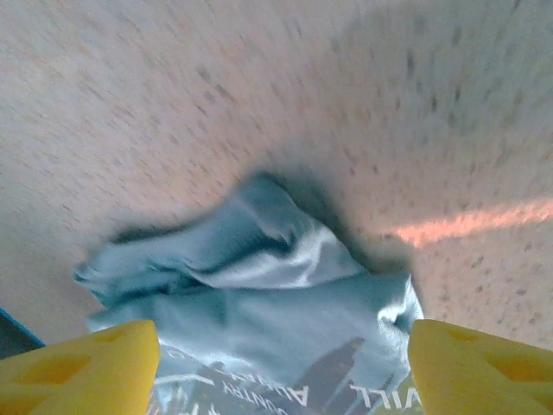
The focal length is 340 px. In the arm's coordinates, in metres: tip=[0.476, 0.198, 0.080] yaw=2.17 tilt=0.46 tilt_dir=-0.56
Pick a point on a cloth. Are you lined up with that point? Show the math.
Cloth: pixel (260, 303)
Spot straight below the gripper: (344, 212)
Error right in the image ~ -0.030 m
Error up in the image ~ -0.050 m
Image right, in the arm's axes = (cos(yaw), sin(yaw)) = (cos(2.17), sin(2.17)) = (-0.564, 0.826)
Image up, in the arm's axes = (-sin(yaw), cos(yaw)) = (-0.826, -0.564)
Move = error right * image right + error up * image up = -0.030 * (-0.564, 0.826) + (-0.050) * (-0.826, -0.564) = (0.058, 0.003) m
New position = tip + move = (0.476, 0.198) + (0.058, 0.003) = (0.534, 0.201) m
Distance to move = sqrt(0.058**2 + 0.003**2) = 0.058 m
Lined up (within 0.02 m)? 0.058 >= 0.02, so no
